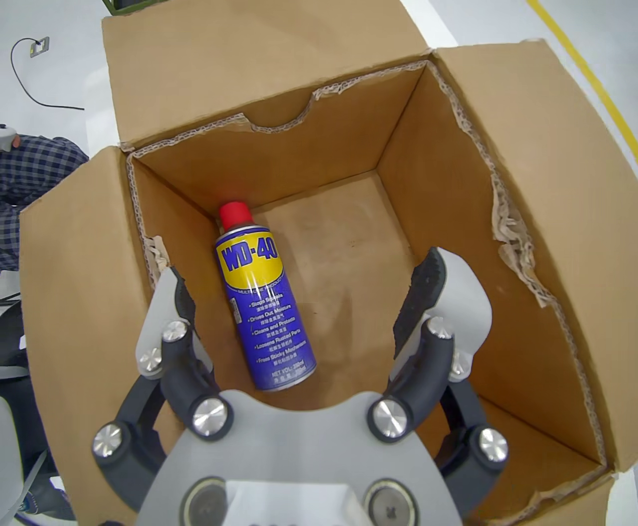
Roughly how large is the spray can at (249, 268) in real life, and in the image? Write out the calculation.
Real size: about 19.0 cm
Endpoints: (228, 203), (289, 386)
Size in pixels = sqrt((289 - 228)^2 + (386 - 203)^2) = 193 px
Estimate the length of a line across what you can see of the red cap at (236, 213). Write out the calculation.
Real size: about 3.1 cm
Endpoints: (221, 219), (248, 209)
Size in pixels = sqrt((248 - 221)^2 + (219 - 209)^2) = 29 px
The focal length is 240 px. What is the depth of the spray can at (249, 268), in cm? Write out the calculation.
Distance = focal length * real size / size in pixels = 240 * 19.0 / 193 = 23.6 cm
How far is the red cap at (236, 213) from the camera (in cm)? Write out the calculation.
Distance = focal length * real size / size in pixels = 240 * 3.1 / 29 = 25.7 cm
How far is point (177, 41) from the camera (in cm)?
16.4
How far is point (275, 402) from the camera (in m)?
0.266
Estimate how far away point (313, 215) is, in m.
0.298
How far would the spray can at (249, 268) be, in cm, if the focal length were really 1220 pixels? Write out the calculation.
Distance = focal length * real size / size in pixels = 1220 * 19.0 / 193 = 120.1 cm
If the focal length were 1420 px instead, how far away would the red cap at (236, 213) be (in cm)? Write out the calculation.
Distance = focal length * real size / size in pixels = 1420 * 3.1 / 29 = 151.8 cm
